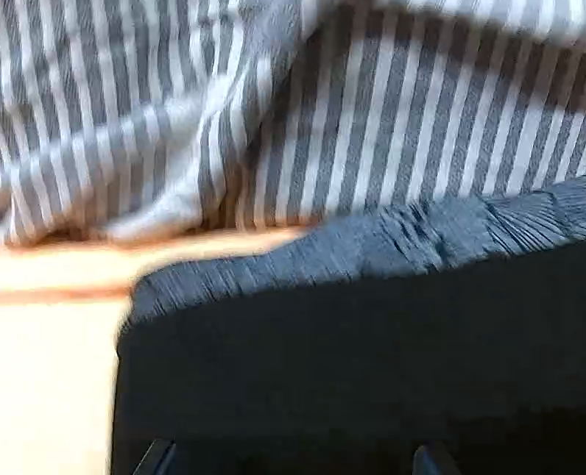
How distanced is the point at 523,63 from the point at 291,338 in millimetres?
166

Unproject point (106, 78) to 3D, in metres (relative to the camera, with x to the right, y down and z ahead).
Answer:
(-0.089, -0.081, 0.198)

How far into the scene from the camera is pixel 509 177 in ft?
0.712

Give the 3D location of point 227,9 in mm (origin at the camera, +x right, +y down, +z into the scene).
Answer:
(-29, -105, 184)

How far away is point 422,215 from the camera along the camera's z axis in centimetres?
20.7

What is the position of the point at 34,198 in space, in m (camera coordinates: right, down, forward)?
(-0.142, -0.027, 0.221)

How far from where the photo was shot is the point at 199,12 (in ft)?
0.623

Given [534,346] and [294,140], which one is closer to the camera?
[534,346]

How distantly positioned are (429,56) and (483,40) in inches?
1.05

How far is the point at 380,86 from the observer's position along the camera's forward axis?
0.630ft

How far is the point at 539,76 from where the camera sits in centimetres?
18.6

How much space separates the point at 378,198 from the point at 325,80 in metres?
0.070

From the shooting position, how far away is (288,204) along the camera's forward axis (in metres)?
0.242

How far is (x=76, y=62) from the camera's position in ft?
0.619

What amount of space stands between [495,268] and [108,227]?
0.212 m

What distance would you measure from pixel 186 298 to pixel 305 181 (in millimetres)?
84

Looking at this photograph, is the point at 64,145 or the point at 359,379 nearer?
the point at 359,379

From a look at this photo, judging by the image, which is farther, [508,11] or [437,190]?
[437,190]

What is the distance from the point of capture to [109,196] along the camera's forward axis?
24.0 cm

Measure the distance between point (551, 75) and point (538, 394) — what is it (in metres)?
0.150

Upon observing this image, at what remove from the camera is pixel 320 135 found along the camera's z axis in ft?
0.692
